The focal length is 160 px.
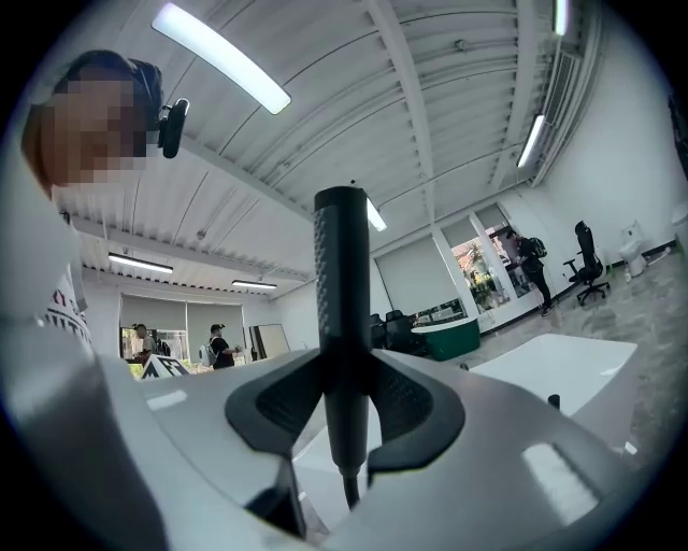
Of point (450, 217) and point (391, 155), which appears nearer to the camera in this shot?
point (391, 155)

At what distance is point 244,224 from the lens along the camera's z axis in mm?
2125

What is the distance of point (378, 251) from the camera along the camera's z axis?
12.772 ft

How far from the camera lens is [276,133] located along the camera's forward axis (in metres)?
1.181

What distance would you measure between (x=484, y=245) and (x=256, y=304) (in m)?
6.552

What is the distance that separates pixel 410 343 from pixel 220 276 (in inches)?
171.57

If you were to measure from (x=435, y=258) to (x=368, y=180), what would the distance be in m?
2.362

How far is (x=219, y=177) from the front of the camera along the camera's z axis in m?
1.329

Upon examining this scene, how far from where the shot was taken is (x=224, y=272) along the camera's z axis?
320.2 centimetres

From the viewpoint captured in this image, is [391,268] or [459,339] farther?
[391,268]

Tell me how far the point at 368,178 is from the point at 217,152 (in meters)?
1.805

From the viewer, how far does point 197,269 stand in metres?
2.710

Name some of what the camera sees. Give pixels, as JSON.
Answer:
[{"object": "textured handle", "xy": [342, 281]}]

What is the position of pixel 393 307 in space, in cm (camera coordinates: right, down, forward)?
(108.8, 84.5, 365.1)

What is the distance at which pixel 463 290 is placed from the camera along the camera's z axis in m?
2.896

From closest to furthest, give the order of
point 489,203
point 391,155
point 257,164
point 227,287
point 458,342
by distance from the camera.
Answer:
point 257,164 → point 391,155 → point 458,342 → point 489,203 → point 227,287

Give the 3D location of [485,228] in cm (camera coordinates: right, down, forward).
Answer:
(308.7, -95.2, 290.9)

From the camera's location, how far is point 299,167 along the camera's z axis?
1.606 meters
